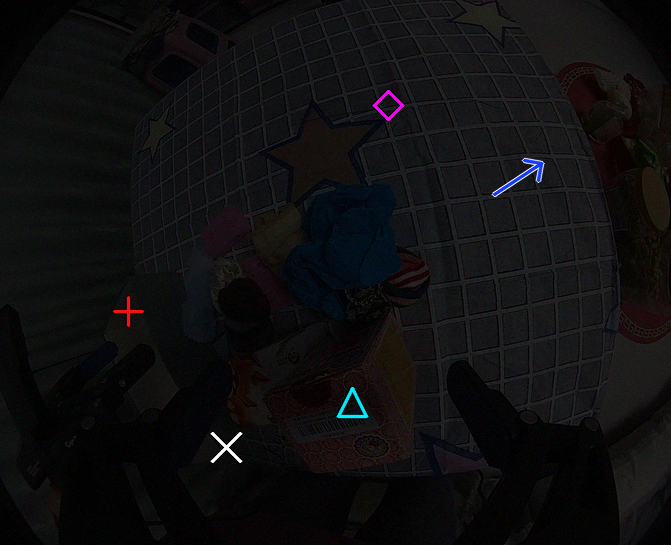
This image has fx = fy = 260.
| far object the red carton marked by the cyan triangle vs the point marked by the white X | the point marked by the white X |
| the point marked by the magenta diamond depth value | 0.24 meters |
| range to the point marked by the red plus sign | 0.34 meters |
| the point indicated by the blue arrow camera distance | 0.20 meters |
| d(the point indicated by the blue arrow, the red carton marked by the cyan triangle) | 0.31 meters |
